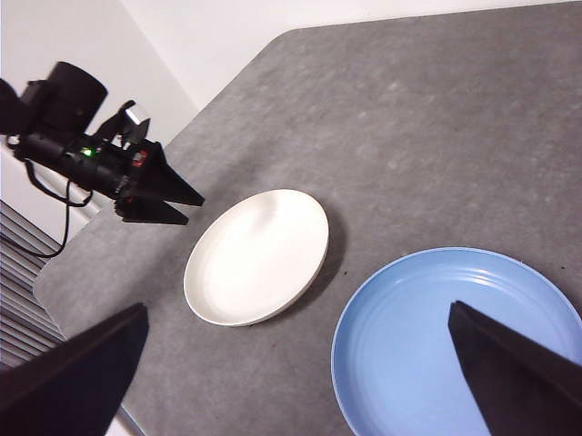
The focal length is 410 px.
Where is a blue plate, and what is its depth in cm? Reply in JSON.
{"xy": [409, 345], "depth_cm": 36.6}
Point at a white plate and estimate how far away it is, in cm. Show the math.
Pixel: (256, 256)
Opposite edges: (199, 317), (315, 200)
Apparent span = √((315 - 199)² + (317 - 200)²) = 165 px
Actual span ≈ 19.5 cm
Depth = focal length · actual span / apparent span = 410 · 19.5 / 165 = 48.5 cm
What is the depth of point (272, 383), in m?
0.406
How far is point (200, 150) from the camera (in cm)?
78.0
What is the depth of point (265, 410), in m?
0.391
